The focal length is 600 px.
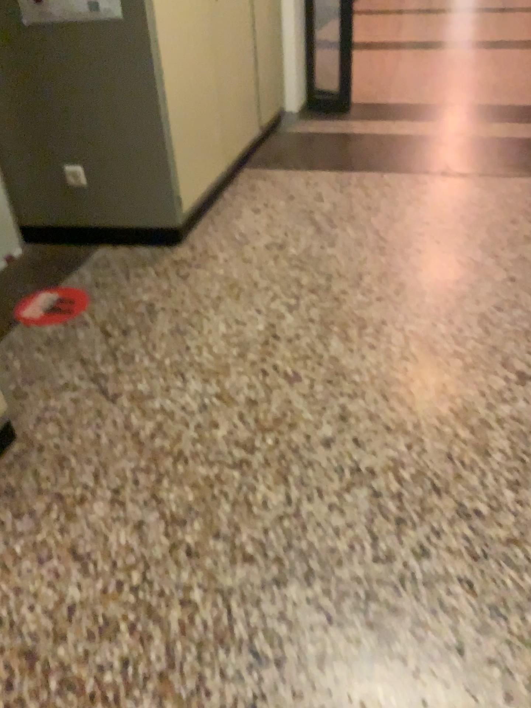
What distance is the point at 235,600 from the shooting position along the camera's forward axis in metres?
1.37

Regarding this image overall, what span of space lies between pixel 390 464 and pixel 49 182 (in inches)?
80.8

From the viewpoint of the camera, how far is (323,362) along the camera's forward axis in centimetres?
207

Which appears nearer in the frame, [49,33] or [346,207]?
[49,33]

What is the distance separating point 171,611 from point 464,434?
0.96 metres

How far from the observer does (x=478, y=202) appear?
3.13 m

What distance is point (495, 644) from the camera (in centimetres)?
125

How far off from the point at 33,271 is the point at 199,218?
0.87 metres

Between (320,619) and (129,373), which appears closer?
(320,619)

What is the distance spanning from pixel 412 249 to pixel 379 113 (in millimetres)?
2230

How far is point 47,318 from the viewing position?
2412 mm

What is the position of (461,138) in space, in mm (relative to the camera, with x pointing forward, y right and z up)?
(3957, 1311, 1381)

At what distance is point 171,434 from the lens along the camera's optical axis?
183cm

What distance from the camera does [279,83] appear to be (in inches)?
161

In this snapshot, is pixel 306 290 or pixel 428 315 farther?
pixel 306 290

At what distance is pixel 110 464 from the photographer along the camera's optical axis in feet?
5.69

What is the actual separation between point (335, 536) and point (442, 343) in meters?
0.92

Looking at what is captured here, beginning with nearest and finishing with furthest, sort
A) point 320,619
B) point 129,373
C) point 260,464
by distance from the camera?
point 320,619 → point 260,464 → point 129,373

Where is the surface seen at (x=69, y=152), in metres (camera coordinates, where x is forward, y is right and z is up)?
(2.67, -0.87, 0.87)

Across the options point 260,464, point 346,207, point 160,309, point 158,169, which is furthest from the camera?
point 346,207

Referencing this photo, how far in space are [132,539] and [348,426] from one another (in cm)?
70

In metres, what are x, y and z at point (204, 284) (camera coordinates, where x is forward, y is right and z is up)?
(2.57, -0.26, 0.27)

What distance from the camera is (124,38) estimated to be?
2355mm
